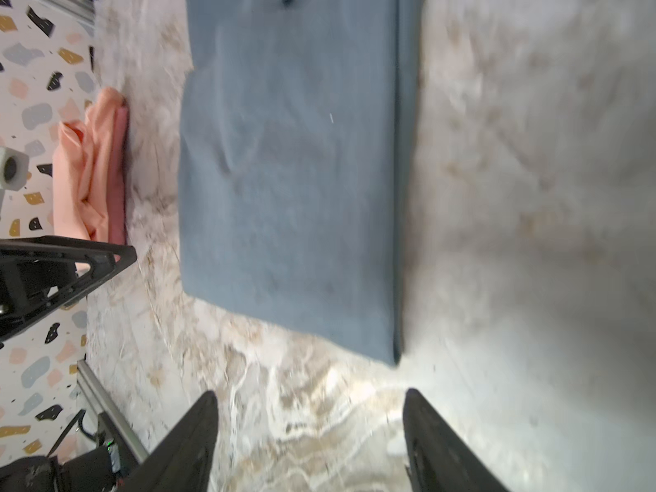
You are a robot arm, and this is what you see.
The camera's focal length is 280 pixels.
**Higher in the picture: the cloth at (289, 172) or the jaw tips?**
The cloth at (289, 172).

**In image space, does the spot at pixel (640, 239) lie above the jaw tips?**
Yes.

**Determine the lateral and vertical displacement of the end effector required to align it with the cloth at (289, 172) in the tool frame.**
Left 1.2 centimeters; up 4.6 centimeters.

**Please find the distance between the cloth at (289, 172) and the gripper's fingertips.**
Approximately 13.0 centimeters.

